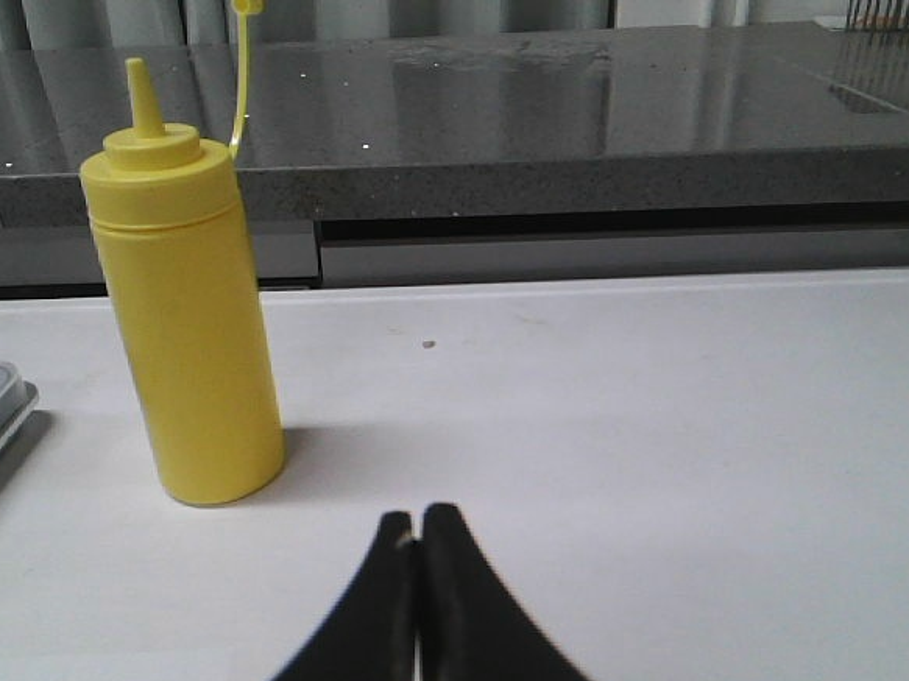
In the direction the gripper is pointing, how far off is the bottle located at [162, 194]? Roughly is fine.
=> 0.20 m
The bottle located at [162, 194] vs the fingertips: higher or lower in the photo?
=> higher
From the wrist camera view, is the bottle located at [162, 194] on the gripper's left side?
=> yep
